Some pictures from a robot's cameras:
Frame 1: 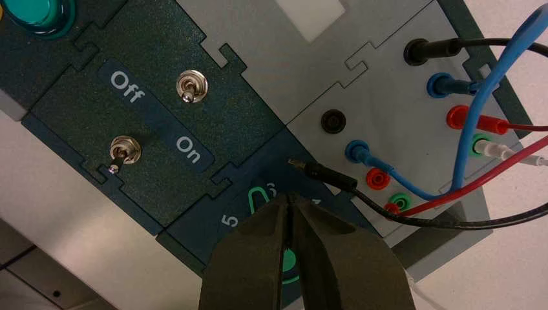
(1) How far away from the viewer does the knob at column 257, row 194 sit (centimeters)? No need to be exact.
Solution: The camera sees the knob at column 257, row 194 at a depth of 17 cm.
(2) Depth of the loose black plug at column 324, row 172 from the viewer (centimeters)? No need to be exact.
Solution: The camera is separated from the loose black plug at column 324, row 172 by 14 cm.
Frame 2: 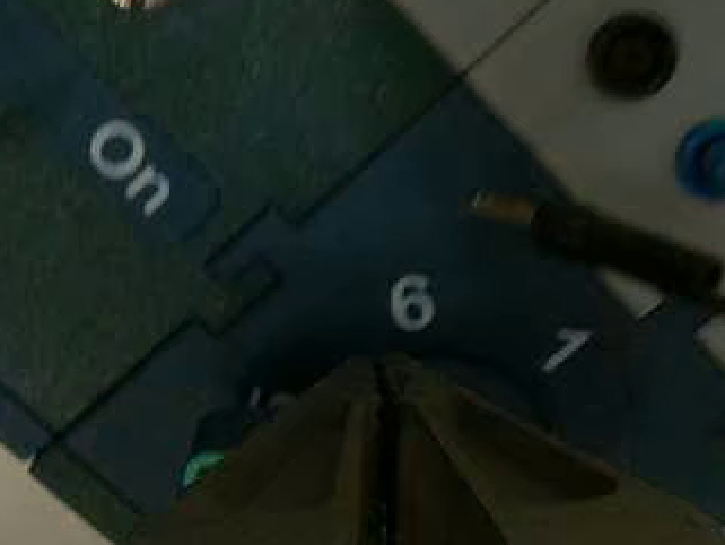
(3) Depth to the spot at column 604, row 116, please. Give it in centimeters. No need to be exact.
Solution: The camera's distance to the spot at column 604, row 116 comes out to 16 cm.
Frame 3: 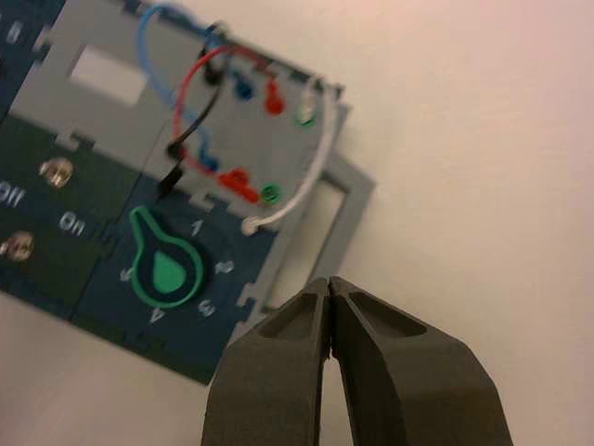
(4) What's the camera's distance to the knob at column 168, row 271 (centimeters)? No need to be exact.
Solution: The depth at the knob at column 168, row 271 is 24 cm.
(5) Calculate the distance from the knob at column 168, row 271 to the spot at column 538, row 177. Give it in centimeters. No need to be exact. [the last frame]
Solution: The distance of the knob at column 168, row 271 from the spot at column 538, row 177 is about 32 cm.
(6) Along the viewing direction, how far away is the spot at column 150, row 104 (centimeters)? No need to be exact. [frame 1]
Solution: From the lens, the spot at column 150, row 104 is about 15 cm away.
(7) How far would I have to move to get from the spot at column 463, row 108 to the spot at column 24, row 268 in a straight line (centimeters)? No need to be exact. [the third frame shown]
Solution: The straight-line distance between the spot at column 463, row 108 and the spot at column 24, row 268 is 36 cm.
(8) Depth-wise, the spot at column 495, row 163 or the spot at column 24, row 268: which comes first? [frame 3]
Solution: Checking the spot at column 495, row 163 against the spot at column 24, row 268, the one with less depth is the spot at column 24, row 268.
